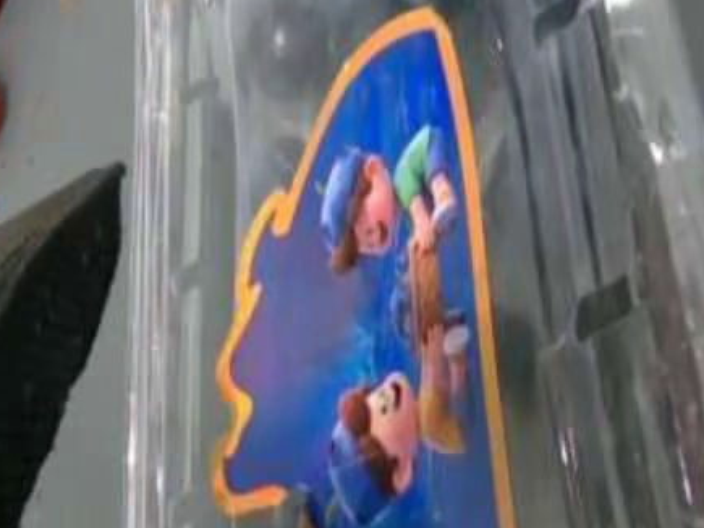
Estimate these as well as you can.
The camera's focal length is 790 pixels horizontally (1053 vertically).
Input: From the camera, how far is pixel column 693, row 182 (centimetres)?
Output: 12.7 cm
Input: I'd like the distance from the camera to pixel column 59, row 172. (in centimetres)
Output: 26.4 cm
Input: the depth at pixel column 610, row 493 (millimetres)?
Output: 122 mm
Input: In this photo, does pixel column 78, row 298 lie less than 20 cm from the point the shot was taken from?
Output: yes
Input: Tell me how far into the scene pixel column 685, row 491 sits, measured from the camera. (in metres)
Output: 0.116 m
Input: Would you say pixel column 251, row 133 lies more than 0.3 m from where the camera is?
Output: no
